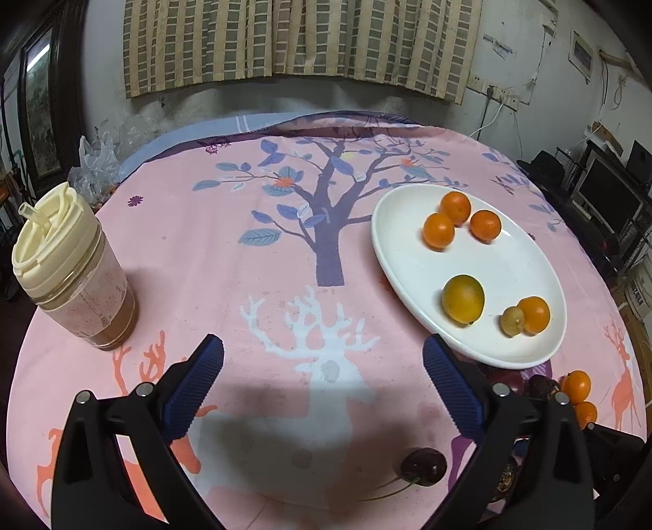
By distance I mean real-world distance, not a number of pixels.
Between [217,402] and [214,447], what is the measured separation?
0.109 feet

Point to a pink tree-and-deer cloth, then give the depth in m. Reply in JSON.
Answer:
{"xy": [285, 252], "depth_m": 0.241}

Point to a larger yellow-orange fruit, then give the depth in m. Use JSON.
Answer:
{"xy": [463, 299], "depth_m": 0.176}

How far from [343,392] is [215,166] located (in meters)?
0.356

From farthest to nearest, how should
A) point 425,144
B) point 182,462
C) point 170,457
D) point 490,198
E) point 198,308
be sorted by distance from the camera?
point 425,144, point 490,198, point 198,308, point 182,462, point 170,457

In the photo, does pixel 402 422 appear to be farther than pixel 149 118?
No

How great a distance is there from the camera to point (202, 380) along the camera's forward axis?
3.31 inches

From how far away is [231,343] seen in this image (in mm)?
174

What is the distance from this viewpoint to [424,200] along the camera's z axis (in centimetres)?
29.8

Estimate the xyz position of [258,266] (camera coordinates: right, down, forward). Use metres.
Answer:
(-0.059, -0.002, 0.227)

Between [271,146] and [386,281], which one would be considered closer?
[386,281]

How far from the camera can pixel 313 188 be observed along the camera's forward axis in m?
0.318

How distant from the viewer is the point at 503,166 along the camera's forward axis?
0.516m

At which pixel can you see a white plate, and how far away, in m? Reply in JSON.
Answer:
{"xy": [412, 261], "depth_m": 0.240}

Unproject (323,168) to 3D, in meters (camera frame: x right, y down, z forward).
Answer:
(0.001, -0.153, 0.365)

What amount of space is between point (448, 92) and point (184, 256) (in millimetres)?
1045

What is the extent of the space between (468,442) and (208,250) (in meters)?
0.286

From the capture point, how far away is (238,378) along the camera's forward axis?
15.7cm

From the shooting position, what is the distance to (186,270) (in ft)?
0.697

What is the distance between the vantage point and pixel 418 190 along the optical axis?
0.970ft

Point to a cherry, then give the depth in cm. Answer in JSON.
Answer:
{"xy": [424, 465], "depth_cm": 10.7}
